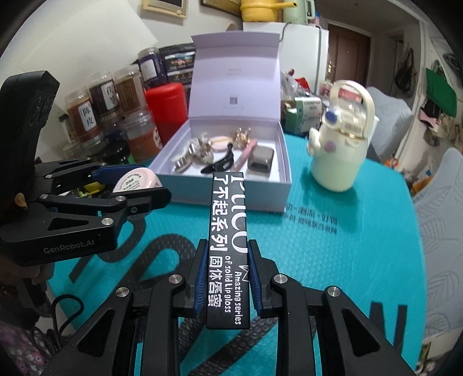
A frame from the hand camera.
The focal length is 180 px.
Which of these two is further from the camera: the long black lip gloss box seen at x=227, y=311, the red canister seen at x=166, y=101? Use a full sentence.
Given the long black lip gloss box seen at x=227, y=311 and the red canister seen at x=166, y=101, the farther one from the lens is the red canister.
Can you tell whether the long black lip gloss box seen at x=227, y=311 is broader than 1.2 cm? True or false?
true
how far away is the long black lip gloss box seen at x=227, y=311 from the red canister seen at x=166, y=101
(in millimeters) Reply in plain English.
Straight-line distance, the red canister seen at x=166, y=101 to the long black lip gloss box seen at x=227, y=311: 398 mm.
